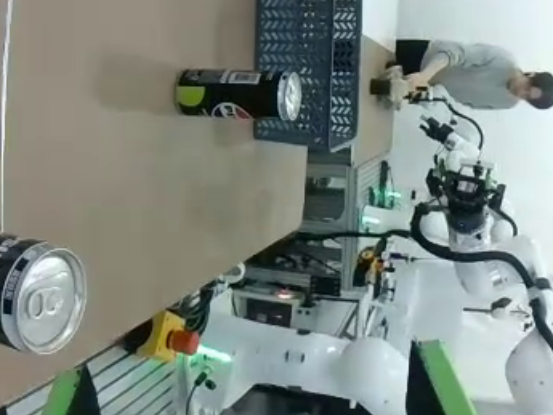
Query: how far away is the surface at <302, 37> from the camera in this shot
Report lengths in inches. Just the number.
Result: 33.9
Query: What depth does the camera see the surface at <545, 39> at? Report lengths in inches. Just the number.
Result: 159.4
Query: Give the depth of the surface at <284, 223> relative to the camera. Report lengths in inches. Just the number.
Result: 44.0
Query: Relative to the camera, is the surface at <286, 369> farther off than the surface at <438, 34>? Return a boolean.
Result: false
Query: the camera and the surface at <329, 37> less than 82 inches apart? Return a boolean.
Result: true
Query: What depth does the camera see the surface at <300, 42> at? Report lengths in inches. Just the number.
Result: 34.0
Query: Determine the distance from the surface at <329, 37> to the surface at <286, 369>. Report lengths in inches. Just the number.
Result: 22.7
